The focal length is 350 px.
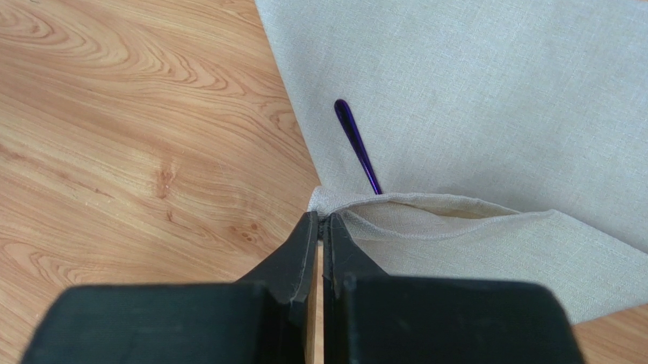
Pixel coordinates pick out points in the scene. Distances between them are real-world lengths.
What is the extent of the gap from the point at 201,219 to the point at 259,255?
6.0cm

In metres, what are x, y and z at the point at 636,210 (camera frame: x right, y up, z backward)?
(0.229, -0.021, -0.254)

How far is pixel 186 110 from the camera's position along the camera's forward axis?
30.5 centimetres

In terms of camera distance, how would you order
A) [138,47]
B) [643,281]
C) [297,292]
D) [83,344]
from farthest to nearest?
[138,47], [643,281], [297,292], [83,344]

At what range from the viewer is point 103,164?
314 millimetres

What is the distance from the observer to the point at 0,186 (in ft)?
1.075

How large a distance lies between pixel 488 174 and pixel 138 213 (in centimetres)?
29.9

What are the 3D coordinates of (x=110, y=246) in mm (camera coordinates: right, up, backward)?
(-194, -59, -311)

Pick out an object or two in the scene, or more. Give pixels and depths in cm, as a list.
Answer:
- utensil (357, 144): 28.2 cm

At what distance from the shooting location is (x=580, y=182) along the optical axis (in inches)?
10.22

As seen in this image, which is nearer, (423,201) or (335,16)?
(423,201)

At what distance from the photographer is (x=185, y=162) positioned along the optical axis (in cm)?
30.3

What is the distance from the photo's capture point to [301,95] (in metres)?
0.285

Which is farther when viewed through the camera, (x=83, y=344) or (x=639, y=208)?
(x=639, y=208)

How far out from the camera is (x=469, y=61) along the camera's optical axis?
0.273 m

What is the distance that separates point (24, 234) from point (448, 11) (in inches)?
16.93

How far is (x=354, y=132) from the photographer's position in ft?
0.924

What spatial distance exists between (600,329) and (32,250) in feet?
1.595
